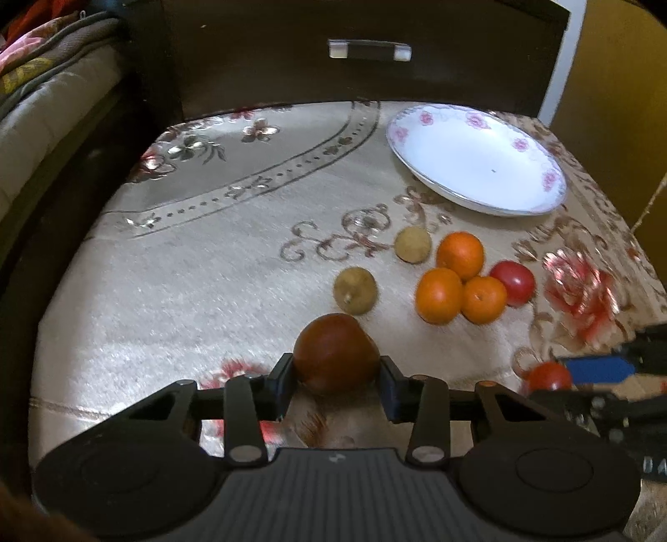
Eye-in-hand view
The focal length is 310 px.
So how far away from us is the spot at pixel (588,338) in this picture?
I'd estimate 17.5 centimetres.
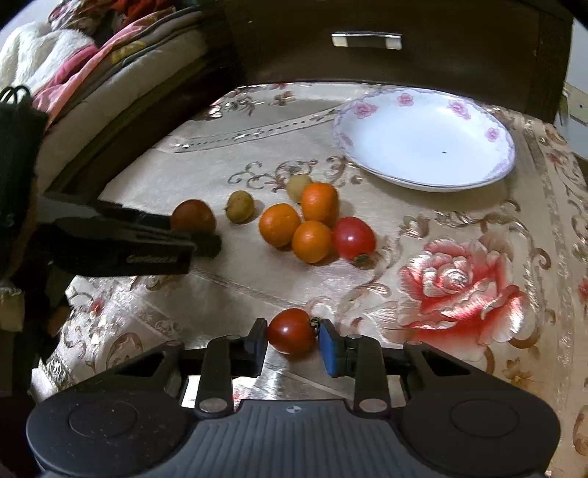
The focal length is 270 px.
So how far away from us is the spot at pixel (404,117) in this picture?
I'd estimate 25.9 centimetres.
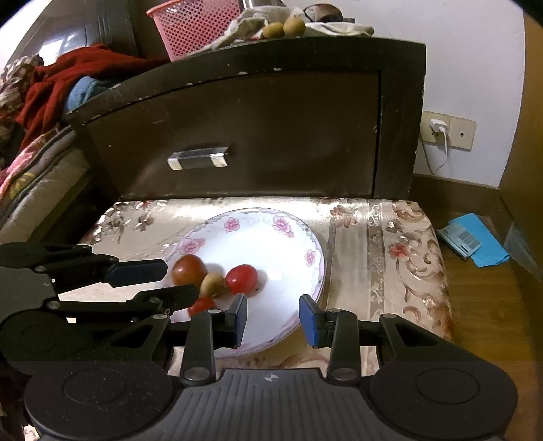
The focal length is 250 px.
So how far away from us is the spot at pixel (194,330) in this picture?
I'd estimate 7.9 centimetres.
